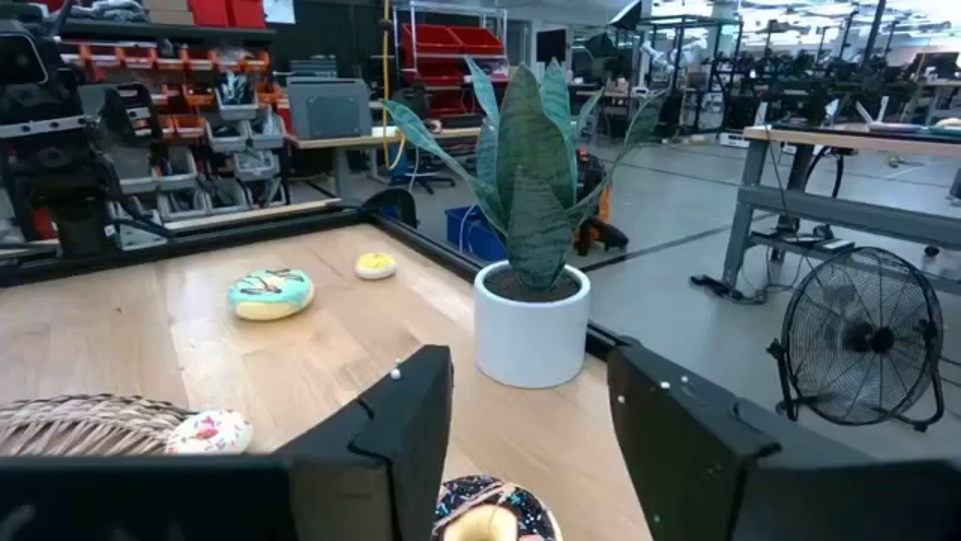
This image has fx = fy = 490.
The chocolate donut near (x=485, y=511) sits 16.7 centimetres from the gripper's fingertips.
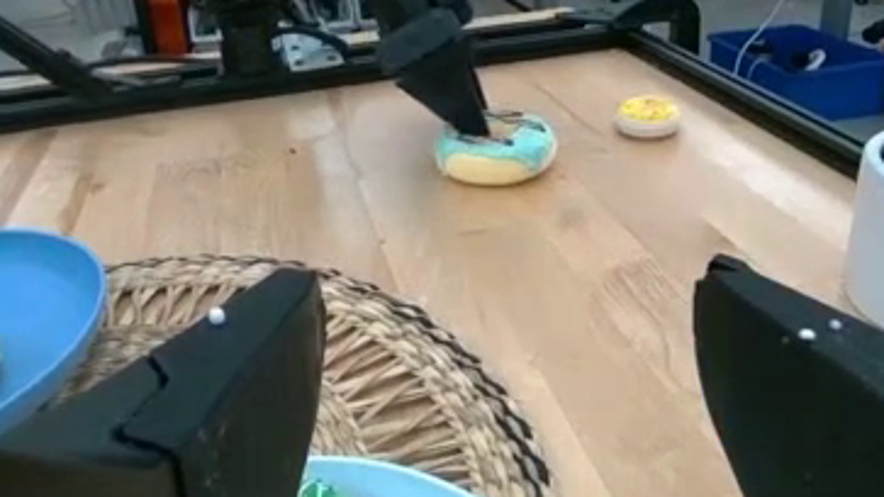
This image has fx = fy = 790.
The teal donut near (x=522, y=152) sits 41.0 centimetres from the gripper's fingertips.
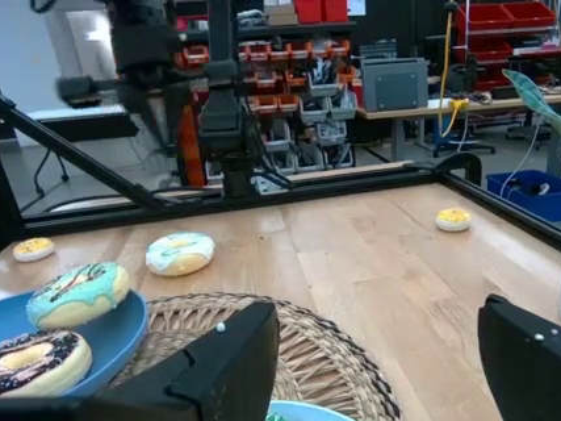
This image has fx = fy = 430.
The teal donut near (x=86, y=283) sits 33.9 centimetres from the gripper's fingertips.
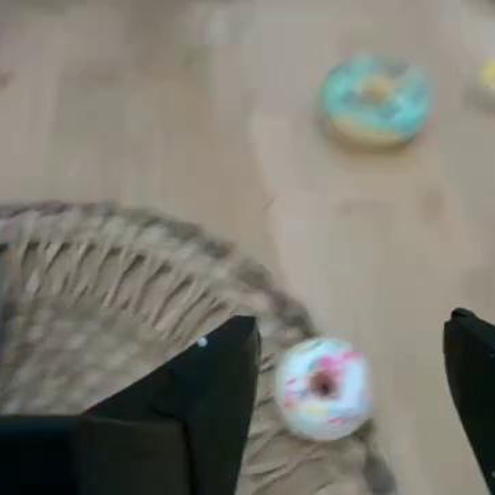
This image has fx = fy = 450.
The white-iced donut near (x=323, y=380) sits 11.4 centimetres from the gripper's fingertips.
